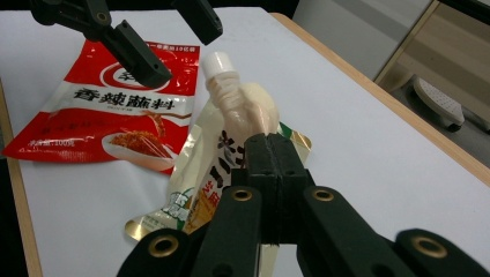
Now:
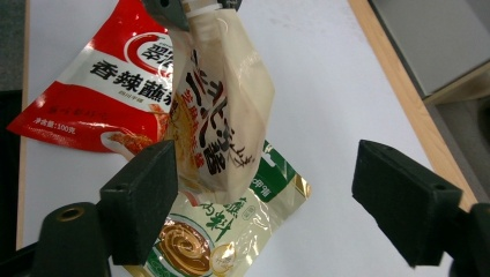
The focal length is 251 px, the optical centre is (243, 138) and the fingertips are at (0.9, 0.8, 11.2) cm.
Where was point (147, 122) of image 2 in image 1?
[143, 122]
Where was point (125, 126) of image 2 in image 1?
[123, 127]
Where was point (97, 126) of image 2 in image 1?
[96, 133]
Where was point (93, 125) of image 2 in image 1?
[91, 133]
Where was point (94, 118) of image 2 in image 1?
[91, 127]
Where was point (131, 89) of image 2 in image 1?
[117, 104]
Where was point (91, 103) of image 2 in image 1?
[84, 117]
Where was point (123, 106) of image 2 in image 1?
[115, 115]
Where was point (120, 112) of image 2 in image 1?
[115, 119]
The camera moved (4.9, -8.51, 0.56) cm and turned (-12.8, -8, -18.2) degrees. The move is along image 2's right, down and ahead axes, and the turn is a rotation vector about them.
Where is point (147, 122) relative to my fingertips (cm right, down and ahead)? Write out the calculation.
Match in image 1: (143, 122)
Lens distortion: small
Without the rotation = (143, 122) rotated by (12.8, 8, 18.2) degrees = (196, 41)
Parallax in y = 41 - 122 = -81 px
Pixels from centre = 41 - 138 = -97 px
Depth = (focal length × move down - pixels from centre × move ahead) / parallax = (251 × (-8.51) - (-97) × 0.56) / (-81) = (-2136.01 - (-54.32)) / (-81) = -2081.69 / (-81) = 25.7 cm
Right of the camera = (x - centre x) × depth / focal length = (147 - 243) × 25.7 / 251 = -9.8 cm
Down from the camera = (y - centre y) × depth / focal length = (122 - 138) × 25.7 / 251 = -1.6 cm
From the fingertips = (right, down, depth) - fingertips = (-9.8, -1.6, 25.7) - (0.9, 0.8, 11.2) = (-10.7, -2.4, 14.5) cm
Between the fingers? no
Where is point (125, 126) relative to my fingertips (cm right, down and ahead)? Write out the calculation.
Match in image 1: (123, 127)
Lens distortion: small
Without the rotation = (123, 127) rotated by (12.8, 8, 18.2) degrees = (176, 40)
Parallax in y = 40 - 126 = -86 px
Pixels from centre = 40 - 138 = -98 px
Depth = (focal length × move down - pixels from centre × move ahead) / parallax = (251 × (-8.51) - (-98) × 0.56) / (-86) = (-2136.01 - (-54.88)) / (-86) = -2081.13 / (-86) = 24.2 cm
Right of the camera = (x - centre x) × depth / focal length = (125 - 243) × 24.2 / 251 = -11.4 cm
Down from the camera = (y - centre y) × depth / focal length = (126 - 138) × 24.2 / 251 = -1.2 cm
From the fingertips = (right, down, depth) - fingertips = (-11.4, -1.2, 24.2) - (0.9, 0.8, 11.2) = (-12.3, -2.0, 13.0) cm
Between the fingers? no
